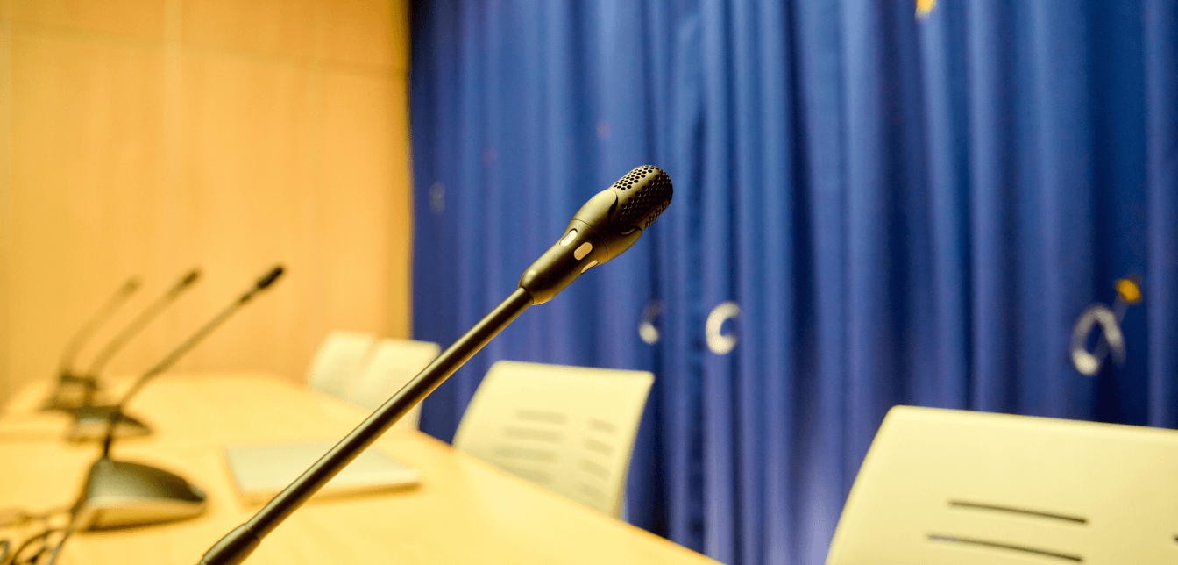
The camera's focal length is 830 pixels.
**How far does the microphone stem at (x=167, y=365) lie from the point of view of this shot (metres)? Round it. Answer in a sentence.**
The depth of the microphone stem at (x=167, y=365) is 1.2 meters.

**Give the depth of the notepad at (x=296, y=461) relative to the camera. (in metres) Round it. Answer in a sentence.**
In camera coordinates, the notepad at (x=296, y=461) has a depth of 1.3 meters.

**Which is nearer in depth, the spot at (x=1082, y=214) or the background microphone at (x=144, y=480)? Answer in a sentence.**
The nearer to the camera, of the spot at (x=1082, y=214) and the background microphone at (x=144, y=480), is the background microphone at (x=144, y=480).

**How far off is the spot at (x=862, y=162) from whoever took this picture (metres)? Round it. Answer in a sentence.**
In this image, the depth of the spot at (x=862, y=162) is roughly 1.8 meters.

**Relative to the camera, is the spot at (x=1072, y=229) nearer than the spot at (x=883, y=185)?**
yes

